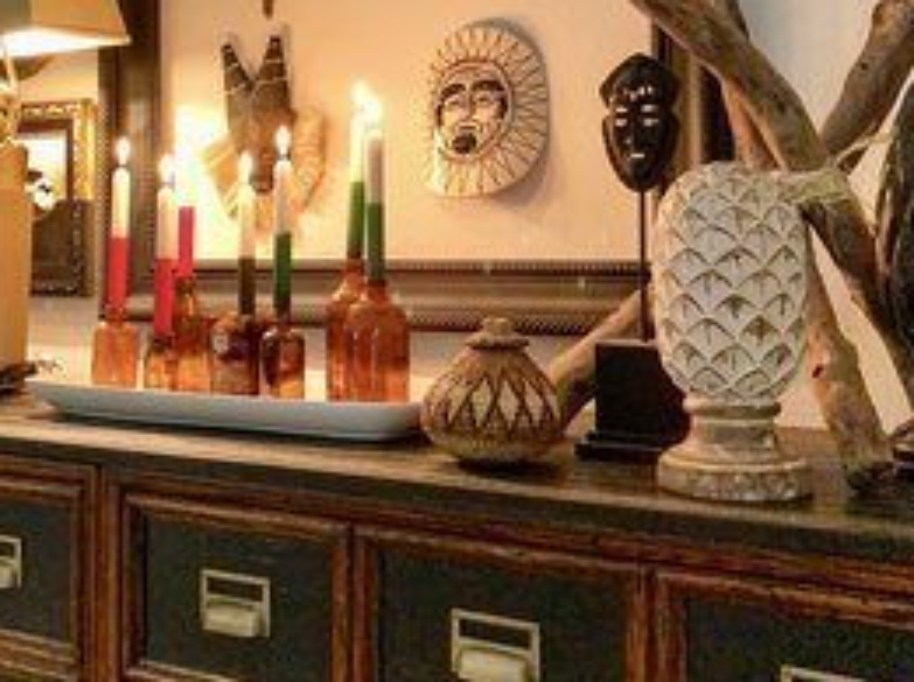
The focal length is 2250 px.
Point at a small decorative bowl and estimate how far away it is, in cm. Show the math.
Position in the image: (492, 400)
Opposite edges: (488, 463), (499, 320)
Apparent size = sqrt((499 - 488)^2 + (463 - 320)^2) = 143 px
Physical size ≈ 13.3 cm
Depth = focal length * physical size / apparent size = 2250 * 13.3 / 143 = 209.3 cm
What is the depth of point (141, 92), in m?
2.916
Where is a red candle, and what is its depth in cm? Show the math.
Position in the image: (120, 236)
Opposite edges: (117, 316), (124, 141)
Apparent size = sqrt((124 - 117)^2 + (316 - 141)^2) = 175 px
Physical size ≈ 19.9 cm
Depth = focal length * physical size / apparent size = 2250 * 19.9 / 175 = 255.9 cm
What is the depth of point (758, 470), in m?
1.924
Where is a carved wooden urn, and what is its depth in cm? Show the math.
Position in the image: (730, 330)
Opposite edges: (726, 166), (737, 498)
Apparent size = sqrt((737 - 726)^2 + (498 - 166)^2) = 332 px
Physical size ≈ 28.9 cm
Depth = focal length * physical size / apparent size = 2250 * 28.9 / 332 = 195.9 cm
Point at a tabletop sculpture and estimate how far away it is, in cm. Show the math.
Position in the image: (635, 361)
Opposite edges: (635, 459), (642, 54)
Apparent size = sqrt((642 - 635)^2 + (459 - 54)^2) = 405 px
Physical size ≈ 38.6 cm
Depth = focal length * physical size / apparent size = 2250 * 38.6 / 405 = 214.4 cm
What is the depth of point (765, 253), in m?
1.951
